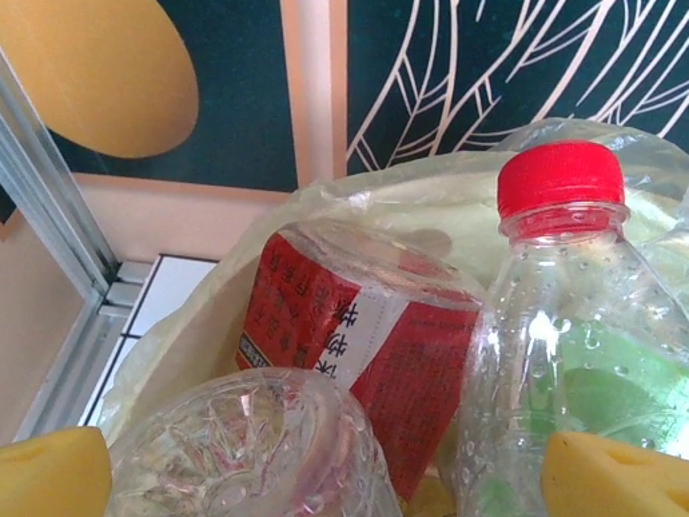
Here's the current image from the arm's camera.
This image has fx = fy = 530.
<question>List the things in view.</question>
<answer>Red-capped clear bottle, red-labelled container, clear plastic item, plastic bag, yellow gripper tips</answer>
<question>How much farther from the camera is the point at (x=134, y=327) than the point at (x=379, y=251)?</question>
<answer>13.1 inches</answer>
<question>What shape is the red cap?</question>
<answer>The red cap is a short, round cylinder.</answer>
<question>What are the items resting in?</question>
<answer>They are resting in a thin, pale, see-through plastic bag.</answer>
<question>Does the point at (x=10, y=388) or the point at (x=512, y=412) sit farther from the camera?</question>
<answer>the point at (x=10, y=388)</answer>
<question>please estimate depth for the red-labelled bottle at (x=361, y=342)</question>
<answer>5.5 inches</answer>
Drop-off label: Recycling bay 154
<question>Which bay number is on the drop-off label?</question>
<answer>Bay 154</answer>
